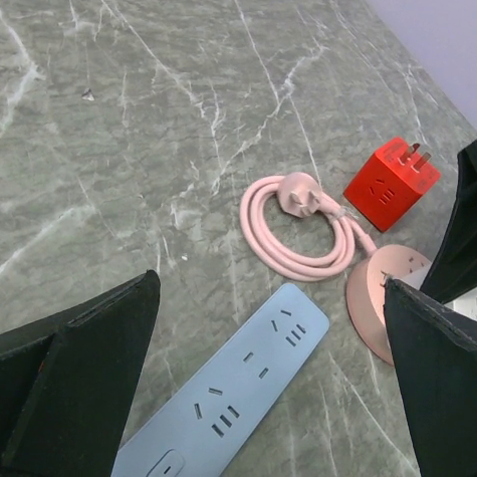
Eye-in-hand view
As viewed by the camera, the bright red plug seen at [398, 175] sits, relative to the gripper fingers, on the right.
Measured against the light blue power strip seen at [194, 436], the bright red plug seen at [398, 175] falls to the right in the image.
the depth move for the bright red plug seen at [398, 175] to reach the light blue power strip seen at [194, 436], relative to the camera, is closer
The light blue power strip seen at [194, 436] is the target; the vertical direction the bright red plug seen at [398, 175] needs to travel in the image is down.
